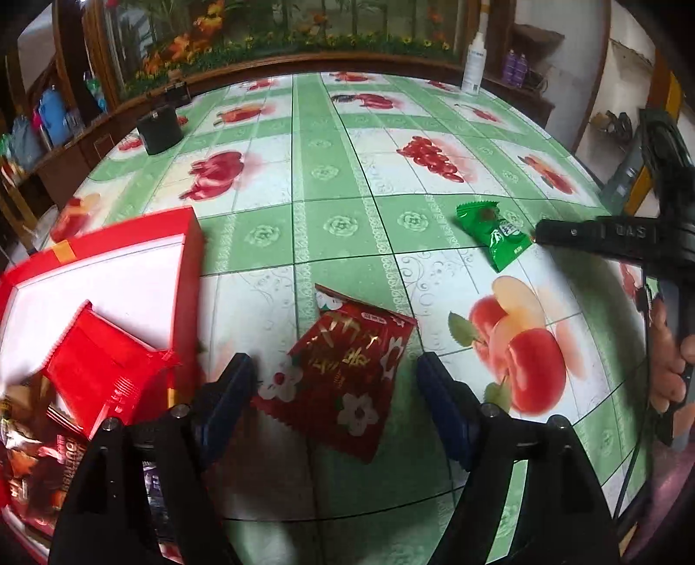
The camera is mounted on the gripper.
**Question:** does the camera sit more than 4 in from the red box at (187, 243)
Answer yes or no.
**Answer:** yes

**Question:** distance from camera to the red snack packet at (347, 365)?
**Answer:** 4.7 in

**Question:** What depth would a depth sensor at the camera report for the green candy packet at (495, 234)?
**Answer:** 6.0 in

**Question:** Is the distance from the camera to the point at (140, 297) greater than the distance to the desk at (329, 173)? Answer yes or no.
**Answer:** no

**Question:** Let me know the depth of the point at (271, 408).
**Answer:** 4.3 in

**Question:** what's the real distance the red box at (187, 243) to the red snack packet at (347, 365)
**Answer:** 4.3 in

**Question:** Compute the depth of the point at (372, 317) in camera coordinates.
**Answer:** 5.1 in

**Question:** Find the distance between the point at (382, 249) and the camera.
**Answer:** 6.4 in

